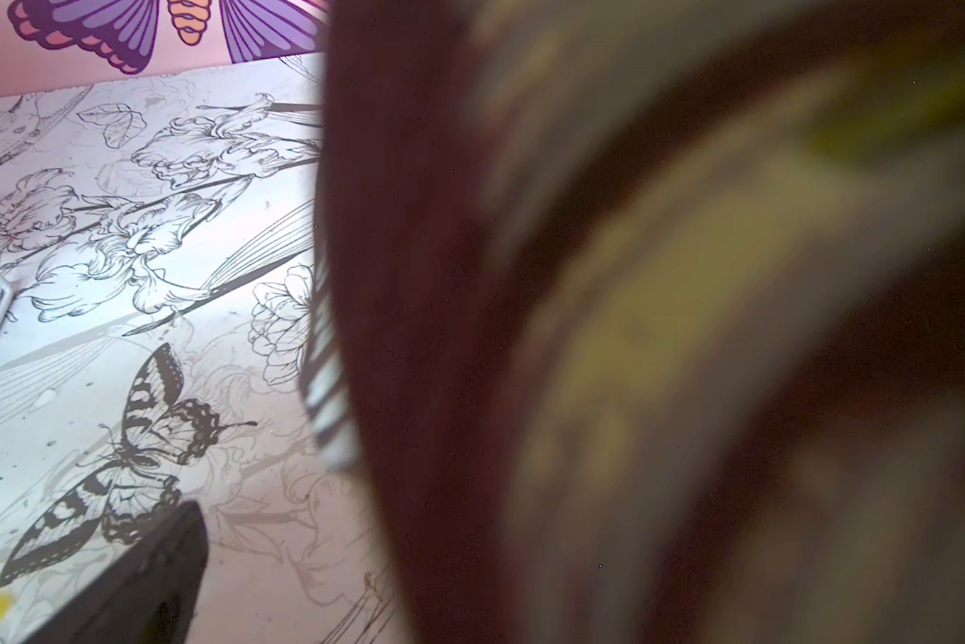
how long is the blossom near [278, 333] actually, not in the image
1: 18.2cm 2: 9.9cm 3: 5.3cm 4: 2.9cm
3
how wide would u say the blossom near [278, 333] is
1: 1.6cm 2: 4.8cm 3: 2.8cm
3
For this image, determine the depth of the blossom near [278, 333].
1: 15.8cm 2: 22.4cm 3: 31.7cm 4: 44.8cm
2
